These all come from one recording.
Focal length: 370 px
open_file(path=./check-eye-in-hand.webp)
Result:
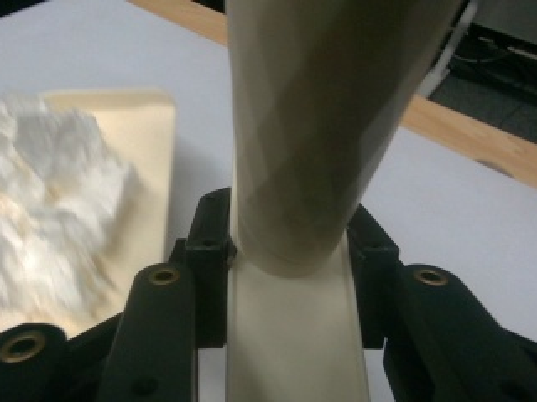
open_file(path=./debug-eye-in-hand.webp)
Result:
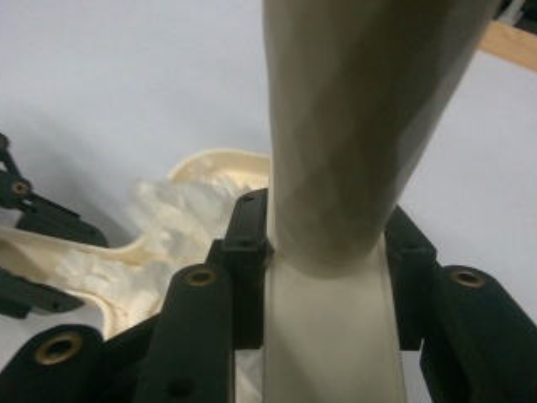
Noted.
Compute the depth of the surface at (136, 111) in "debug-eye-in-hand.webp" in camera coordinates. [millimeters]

About 283 mm.

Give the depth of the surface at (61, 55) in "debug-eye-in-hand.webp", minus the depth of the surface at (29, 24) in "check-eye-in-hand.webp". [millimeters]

-93 mm.

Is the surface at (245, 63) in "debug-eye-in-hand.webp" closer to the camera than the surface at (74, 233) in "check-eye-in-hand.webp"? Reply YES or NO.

NO.

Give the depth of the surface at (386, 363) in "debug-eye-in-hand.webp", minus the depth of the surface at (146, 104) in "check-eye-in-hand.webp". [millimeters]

-177 mm.

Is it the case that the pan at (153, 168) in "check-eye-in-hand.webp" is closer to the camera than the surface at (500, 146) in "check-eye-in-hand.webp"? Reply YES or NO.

YES.

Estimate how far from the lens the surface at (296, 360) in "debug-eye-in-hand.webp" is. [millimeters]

About 70 mm.

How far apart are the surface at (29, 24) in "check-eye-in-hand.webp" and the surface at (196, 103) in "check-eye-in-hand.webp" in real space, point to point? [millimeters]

About 255 mm.

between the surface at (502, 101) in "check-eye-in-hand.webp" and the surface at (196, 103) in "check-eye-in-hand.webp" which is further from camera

The surface at (502, 101) in "check-eye-in-hand.webp".

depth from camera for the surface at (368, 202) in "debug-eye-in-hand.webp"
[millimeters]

About 60 mm.

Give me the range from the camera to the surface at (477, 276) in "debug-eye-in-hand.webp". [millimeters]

About 71 mm.

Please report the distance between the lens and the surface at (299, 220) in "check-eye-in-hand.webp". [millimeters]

About 65 mm.

